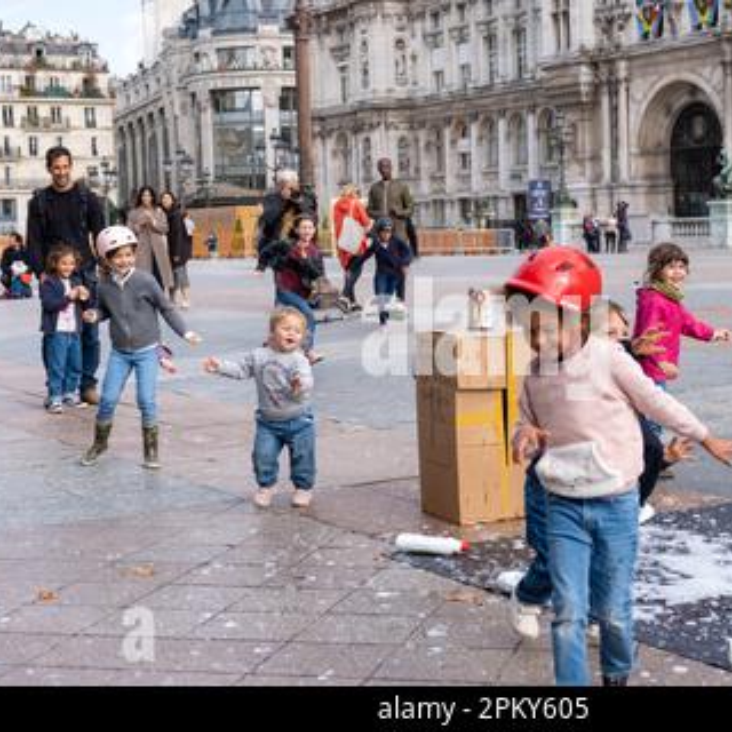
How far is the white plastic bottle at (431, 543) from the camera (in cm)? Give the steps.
Opposite edges: (393, 541), (469, 547)
Physical size ≈ 30.8 cm
Apparent size = √((469 - 393)² + (547 - 541)²) = 76 px
Focal length ≈ 1430 px
Distance = focal length × physical size / apparent size = 1430 × 30.8 / 76 = 579.5 cm
